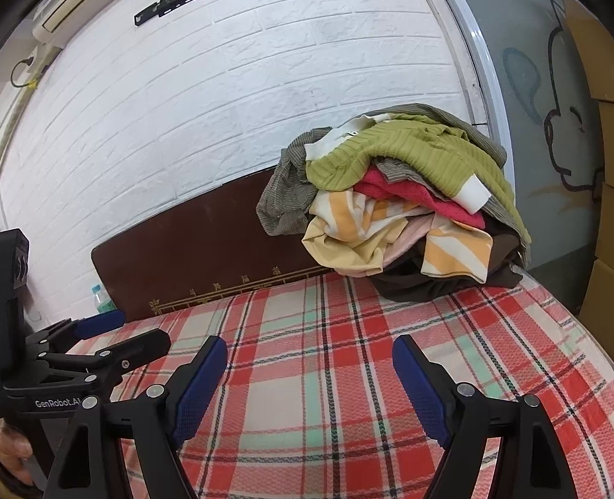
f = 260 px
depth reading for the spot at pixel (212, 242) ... 0.538 meters
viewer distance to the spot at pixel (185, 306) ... 0.600 meters
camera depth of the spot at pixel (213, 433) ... 0.237 meters
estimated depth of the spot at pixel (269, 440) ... 0.220 meters
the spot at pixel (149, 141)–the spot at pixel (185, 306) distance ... 0.424 meters
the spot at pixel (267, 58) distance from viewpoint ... 0.423 meters
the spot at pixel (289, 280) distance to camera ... 0.555 meters
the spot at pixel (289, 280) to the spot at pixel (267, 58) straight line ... 0.492 meters
